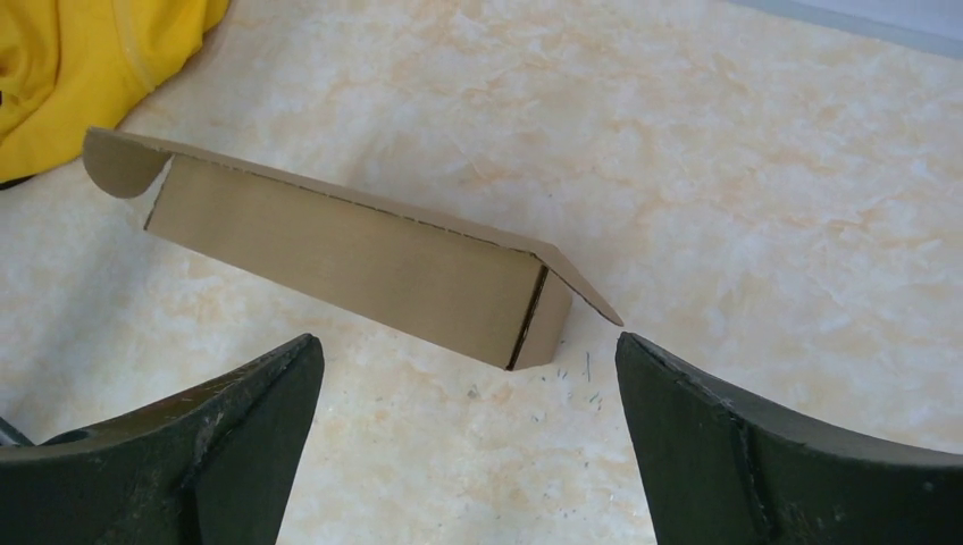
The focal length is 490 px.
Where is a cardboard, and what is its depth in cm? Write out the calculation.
Pixel: (450, 278)
Edges: (332, 303), (364, 193)
Apparent size = sqrt((364 - 332)^2 + (303 - 193)^2) = 115 px
Actual size: about 6.5 cm
Distance = focal length * actual size / apparent size = 490 * 6.5 / 115 = 27.7 cm
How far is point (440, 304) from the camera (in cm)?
25.9
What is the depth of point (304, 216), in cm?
28.5
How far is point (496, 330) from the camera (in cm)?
24.9
